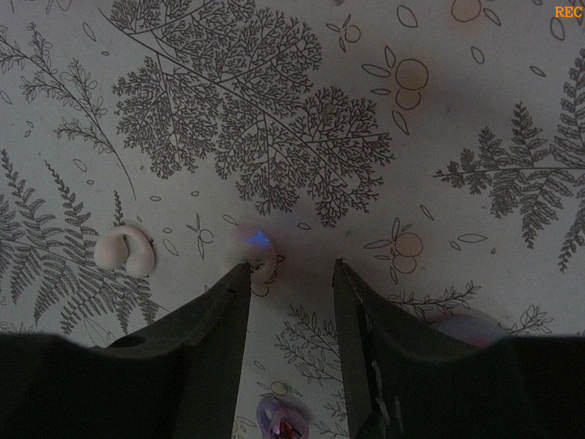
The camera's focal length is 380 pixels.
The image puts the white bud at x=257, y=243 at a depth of 15.9 cm.
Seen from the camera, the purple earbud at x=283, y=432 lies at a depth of 16.8 cm.
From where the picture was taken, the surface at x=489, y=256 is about 13.2 cm away.
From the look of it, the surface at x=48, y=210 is 19.5 cm from the camera.
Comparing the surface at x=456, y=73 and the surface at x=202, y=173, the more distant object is the surface at x=202, y=173.
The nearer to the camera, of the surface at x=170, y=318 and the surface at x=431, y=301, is the surface at x=170, y=318.
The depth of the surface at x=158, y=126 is 16.2 cm.
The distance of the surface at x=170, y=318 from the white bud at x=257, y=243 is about 7.2 cm.
